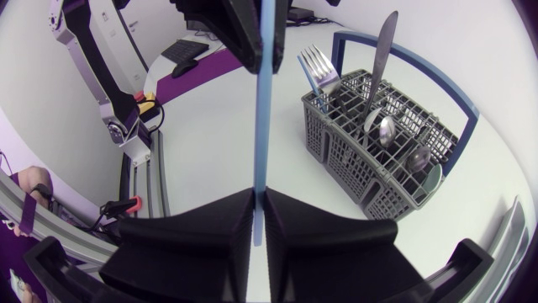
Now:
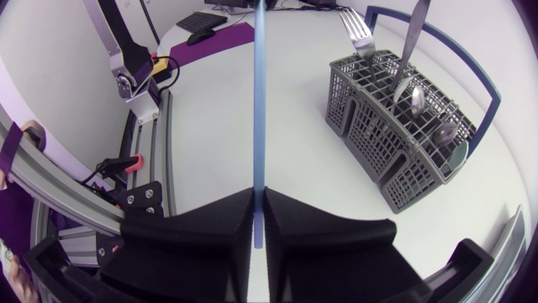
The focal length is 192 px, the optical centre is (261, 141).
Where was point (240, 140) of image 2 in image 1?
[228, 175]
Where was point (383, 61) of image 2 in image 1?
[357, 83]
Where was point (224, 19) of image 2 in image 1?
[206, 47]
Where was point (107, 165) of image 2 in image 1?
[109, 207]
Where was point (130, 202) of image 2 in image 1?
hidden
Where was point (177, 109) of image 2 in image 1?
[168, 148]
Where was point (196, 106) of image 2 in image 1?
[185, 144]
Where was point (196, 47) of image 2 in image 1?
[180, 80]
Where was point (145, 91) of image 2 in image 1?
[136, 135]
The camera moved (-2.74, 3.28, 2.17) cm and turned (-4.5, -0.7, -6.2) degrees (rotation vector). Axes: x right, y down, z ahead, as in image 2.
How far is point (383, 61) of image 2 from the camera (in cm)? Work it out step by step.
Same point in image 1: (357, 83)
Lens distortion: too large to triangulate
Depth by eye ≈ 24.2 cm
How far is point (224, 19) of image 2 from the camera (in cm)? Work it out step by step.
Same point in image 1: (206, 47)
Lens distortion: too large to triangulate
Depth by eye ≈ 75.5 cm
